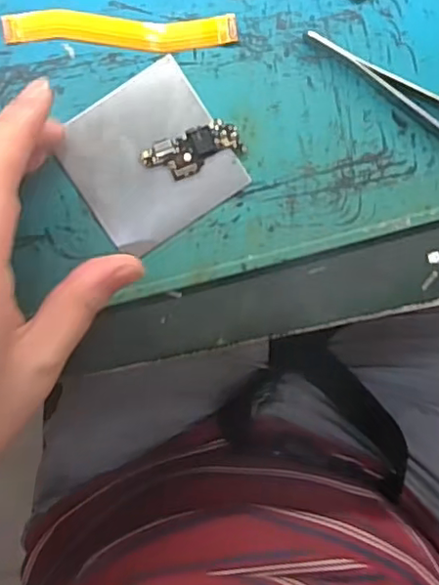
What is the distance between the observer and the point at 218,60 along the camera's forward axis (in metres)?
0.263

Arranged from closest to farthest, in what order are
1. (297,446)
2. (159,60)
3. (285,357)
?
(159,60) → (297,446) → (285,357)

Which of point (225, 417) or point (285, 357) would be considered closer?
point (225, 417)

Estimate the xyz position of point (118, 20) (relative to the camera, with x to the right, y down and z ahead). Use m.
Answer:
(-0.044, -0.119, 0.259)

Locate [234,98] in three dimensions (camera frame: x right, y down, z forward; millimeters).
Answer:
(6, -87, 265)

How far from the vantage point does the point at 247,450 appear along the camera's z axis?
0.462 m

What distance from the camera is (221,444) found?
0.469 m

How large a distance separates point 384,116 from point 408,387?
0.322m

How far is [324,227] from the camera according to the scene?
10.80 inches

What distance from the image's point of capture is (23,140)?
8.34 inches

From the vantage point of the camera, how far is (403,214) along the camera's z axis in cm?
27.6

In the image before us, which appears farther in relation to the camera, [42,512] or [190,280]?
[42,512]

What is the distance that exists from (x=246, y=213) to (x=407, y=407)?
33.1 cm

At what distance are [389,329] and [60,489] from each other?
12.18 inches

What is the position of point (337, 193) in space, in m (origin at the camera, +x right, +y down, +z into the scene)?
(0.053, -0.045, 0.274)

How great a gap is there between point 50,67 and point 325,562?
30.8 cm

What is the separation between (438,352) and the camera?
532 mm

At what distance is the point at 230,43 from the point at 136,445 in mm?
325

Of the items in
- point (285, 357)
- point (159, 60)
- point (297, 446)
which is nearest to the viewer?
point (159, 60)

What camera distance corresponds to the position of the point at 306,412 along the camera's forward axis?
1.662ft

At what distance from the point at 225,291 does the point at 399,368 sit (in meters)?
0.306

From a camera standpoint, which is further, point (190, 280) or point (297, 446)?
point (297, 446)

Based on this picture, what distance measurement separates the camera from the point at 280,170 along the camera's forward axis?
0.270 metres
